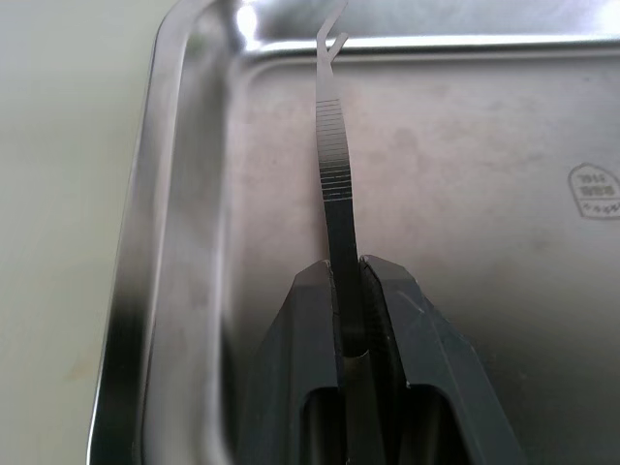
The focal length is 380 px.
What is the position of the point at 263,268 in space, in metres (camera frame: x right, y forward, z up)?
(-0.014, 0.110, -0.011)

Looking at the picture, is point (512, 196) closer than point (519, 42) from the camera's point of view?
Yes

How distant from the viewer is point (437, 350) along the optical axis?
0.063 meters

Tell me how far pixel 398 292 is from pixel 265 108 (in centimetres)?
9.6

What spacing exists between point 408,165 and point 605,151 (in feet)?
0.240

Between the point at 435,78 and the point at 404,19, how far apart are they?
3.1 centimetres

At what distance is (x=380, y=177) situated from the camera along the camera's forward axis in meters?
0.135

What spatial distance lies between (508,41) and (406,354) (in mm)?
162

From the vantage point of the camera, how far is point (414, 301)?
0.072 metres

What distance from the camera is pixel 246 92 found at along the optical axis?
145mm

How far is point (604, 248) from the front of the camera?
0.398ft

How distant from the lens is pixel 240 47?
148 millimetres

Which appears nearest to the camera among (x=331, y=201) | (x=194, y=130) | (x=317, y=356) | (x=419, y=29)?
(x=317, y=356)

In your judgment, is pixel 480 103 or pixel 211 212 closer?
pixel 211 212

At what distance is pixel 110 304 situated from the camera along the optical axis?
0.086m

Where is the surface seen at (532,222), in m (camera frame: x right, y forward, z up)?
(0.074, 0.127, 0.003)

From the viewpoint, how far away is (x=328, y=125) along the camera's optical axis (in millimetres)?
113

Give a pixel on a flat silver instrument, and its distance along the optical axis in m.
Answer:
[331,145], 0.103 m
